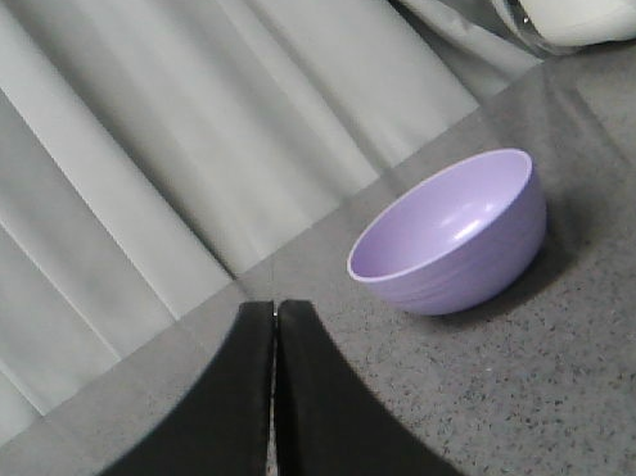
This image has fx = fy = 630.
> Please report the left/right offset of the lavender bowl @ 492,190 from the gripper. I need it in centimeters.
About 15.1 centimeters right.
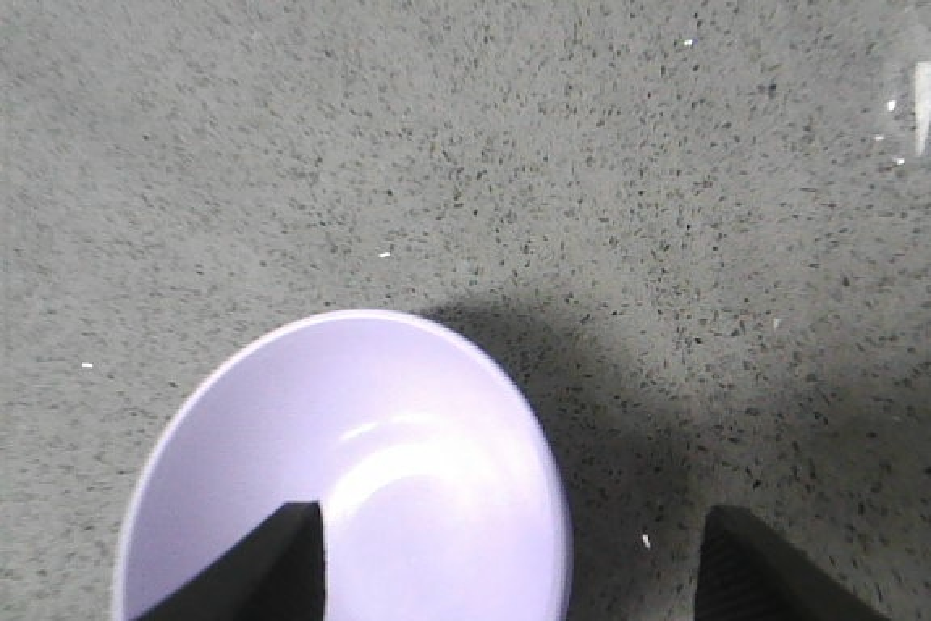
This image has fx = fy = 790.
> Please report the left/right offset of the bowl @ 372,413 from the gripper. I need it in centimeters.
About 4.1 centimeters left.
